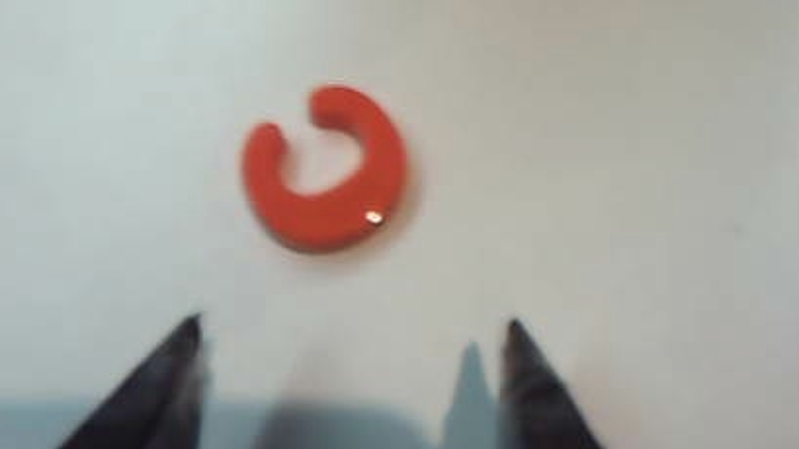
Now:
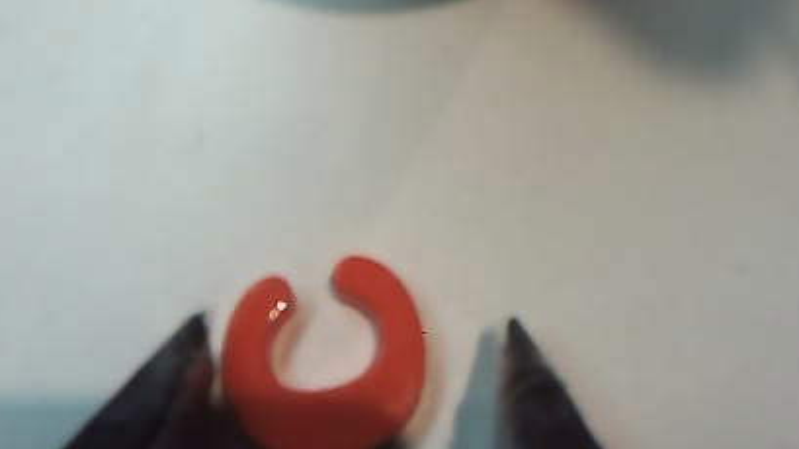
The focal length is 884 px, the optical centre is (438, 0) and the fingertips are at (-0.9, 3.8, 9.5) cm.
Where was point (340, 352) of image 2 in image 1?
[332, 163]
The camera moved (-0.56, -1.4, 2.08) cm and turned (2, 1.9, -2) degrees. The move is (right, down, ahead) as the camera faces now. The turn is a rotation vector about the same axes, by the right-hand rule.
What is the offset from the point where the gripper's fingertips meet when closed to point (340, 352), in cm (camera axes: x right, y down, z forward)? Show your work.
Match in image 1: (332, 163)
Lens distortion: small
With the camera's turn undone = (332, 163) rotated by (-2, -1.9, 2) degrees = (295, 192)
Shift in y = 192 - 352 = -160 px
Pixels from centre = 192 - 0 = 192 px
Depth = (focal length * move down - pixels from centre * move ahead) / shift = (884 * (-1.4) - 192 * 2.08) / (-160) = (-1237.6 - 399.36) / (-160) = -1636.96 / (-160) = 10.2 cm
Right of the camera = (x - centre x) * depth / focal length = (340 - 438) * 10.2 / 884 = -1.1 cm
Down from the camera = (y - centre y) * depth / focal length = (352 - 0) * 10.2 / 884 = 4.1 cm
Offset = (right, down, depth) - fingertips = (-1.1, 4.1, 10.2) - (-0.9, 3.8, 9.5) = (-0.2, 0.3, 0.7) cm
Between the fingers? yes
